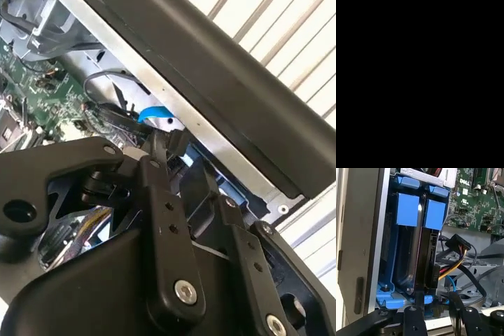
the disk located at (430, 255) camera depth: 18 cm
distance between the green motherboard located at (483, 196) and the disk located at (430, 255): 27 cm
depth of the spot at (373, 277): 13 cm
